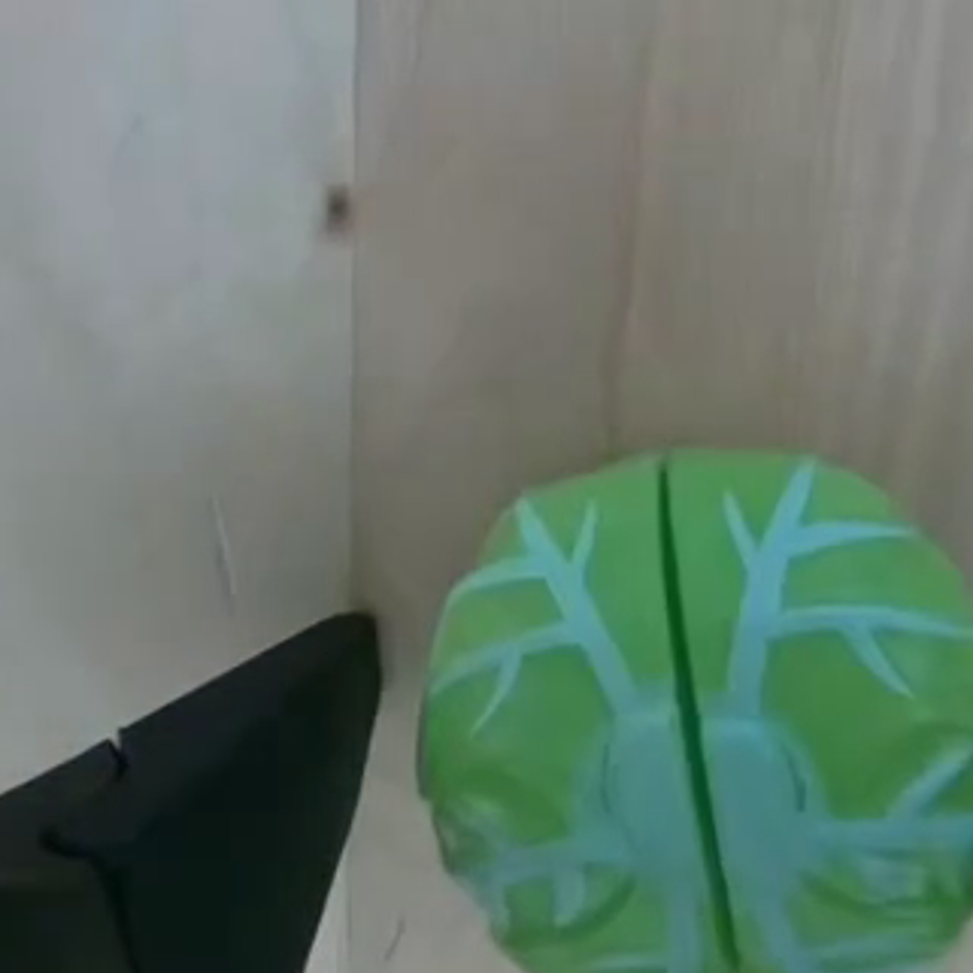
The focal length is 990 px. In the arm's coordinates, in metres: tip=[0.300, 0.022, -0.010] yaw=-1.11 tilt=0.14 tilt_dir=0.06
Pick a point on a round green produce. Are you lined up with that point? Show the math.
Round green produce: at (719, 735)
Going straight down, the gripper lands at: (668, 665)
Offset right in the picture ~ 0.000 m
Offset up in the picture ~ 0.008 m, after correcting for the viewing angle (in raw pixels, the point is below the landing spot)
Picture right, in the arm's axes = (cos(yaw), sin(yaw)) = (cos(-1.11), sin(-1.11)) = (0.445, -0.896)
Picture up, in the arm's axes = (-sin(yaw), cos(yaw)) = (0.896, 0.445)
Move = offset right * picture right + offset up * picture up = 0.000 * (0.445, -0.896) + 0.008 * (0.896, 0.445) = (0.007, 0.004) m
Goal = tip + move = (0.300, 0.022) + (0.007, 0.004) = (0.307, 0.026) m
Length of the move = sqrt(0.007**2 + 0.004**2) = 0.008 m
Lined up (within 0.02 m)? 0.008 < 0.02, so yes
